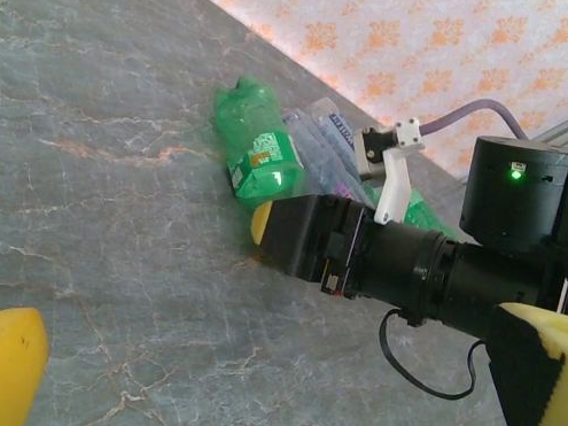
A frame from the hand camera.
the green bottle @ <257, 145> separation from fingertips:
28 centimetres
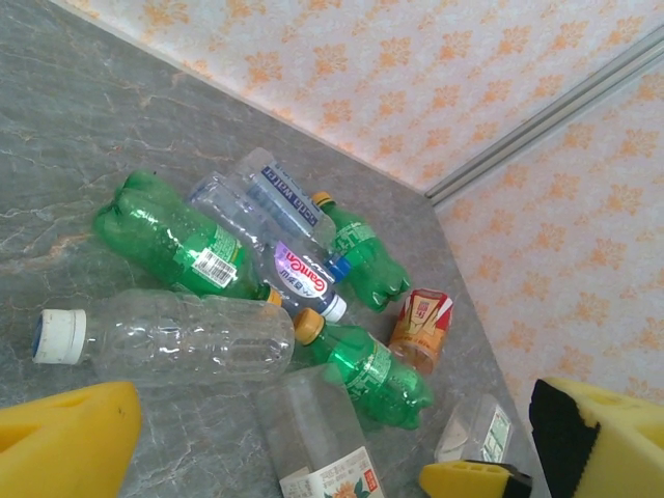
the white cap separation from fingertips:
20 centimetres
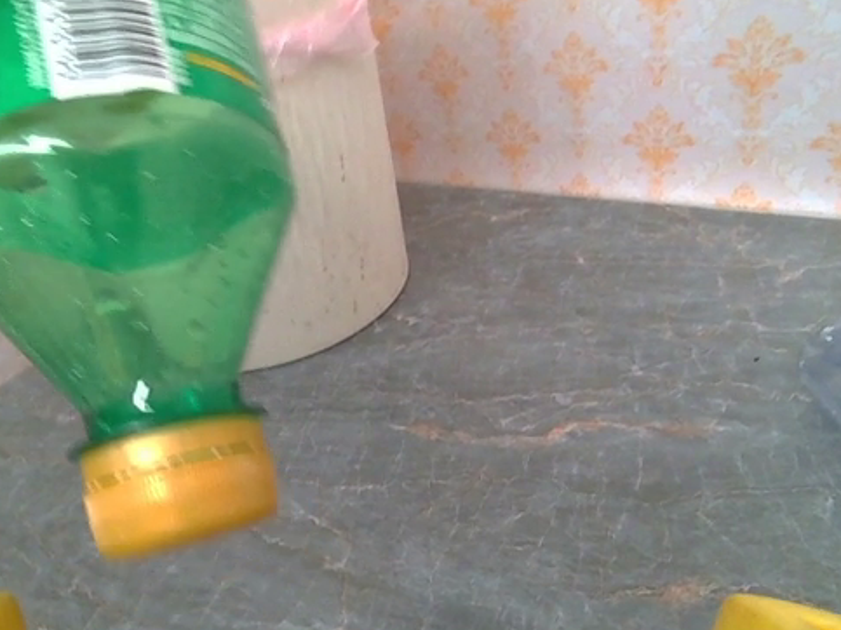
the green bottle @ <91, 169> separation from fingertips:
8 centimetres
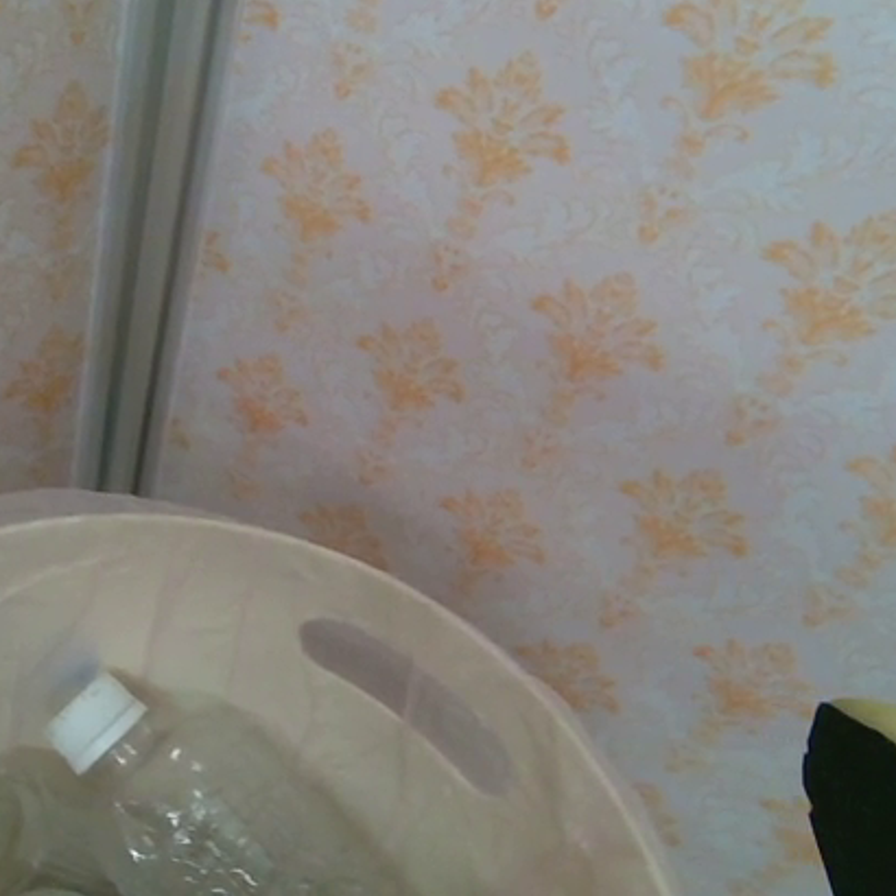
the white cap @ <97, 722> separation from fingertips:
23 centimetres
